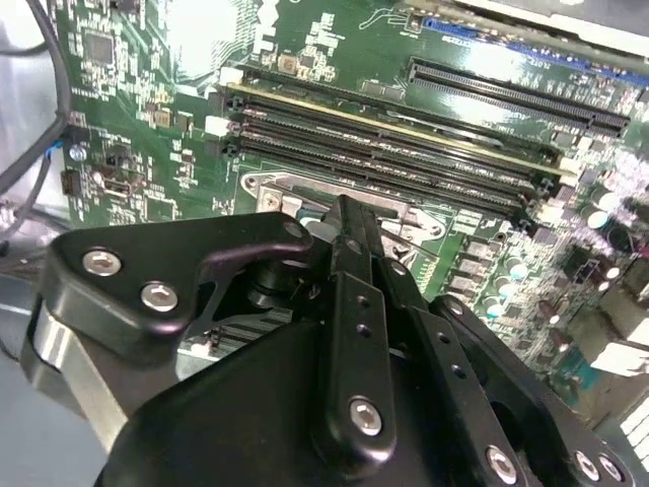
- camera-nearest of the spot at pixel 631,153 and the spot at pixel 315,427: spot at pixel 315,427
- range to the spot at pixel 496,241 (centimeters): 20.3
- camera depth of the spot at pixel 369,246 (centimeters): 13.2
